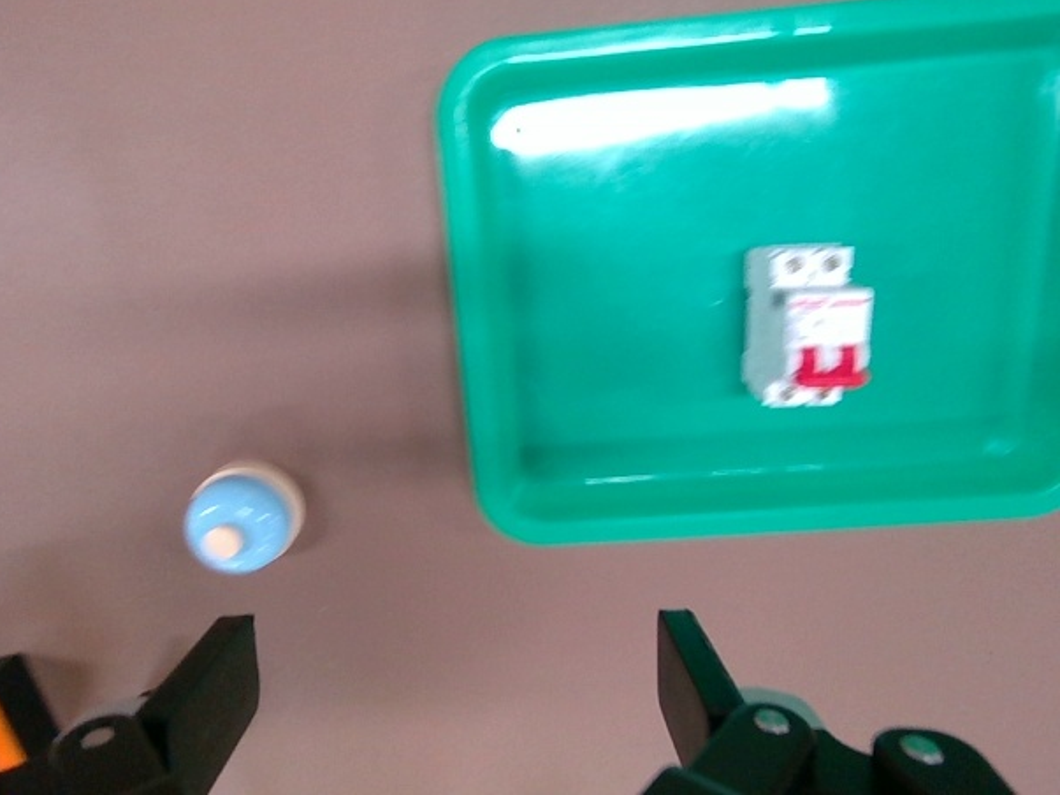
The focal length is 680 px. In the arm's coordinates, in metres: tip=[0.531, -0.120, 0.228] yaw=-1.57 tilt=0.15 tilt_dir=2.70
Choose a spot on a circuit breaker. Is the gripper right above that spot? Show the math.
Circuit breaker: at (807, 354)
Spot straight below the gripper: (502, 389)
Error right in the image ≈ 0.142 m
Error up in the image ≈ 0.030 m
Image right, in the arm's axes = (cos(yaw), sin(yaw)) = (cos(-1.57), sin(-1.57)) = (0.001, -1.000)
Image up, in the arm's axes = (-sin(yaw), cos(yaw)) = (1.000, 0.001)
Move = error right * image right + error up * image up = 0.142 * (0.001, -1.000) + 0.030 * (1.000, 0.001) = (0.030, -0.142) m
New position = tip + move = (0.531, -0.120) + (0.030, -0.142) = (0.561, -0.262) m
Distance to move = sqrt(0.030^2 + (-0.142)^2) = 0.145 m
Lined up (within 0.02 m)? 0.145 >= 0.02, so no
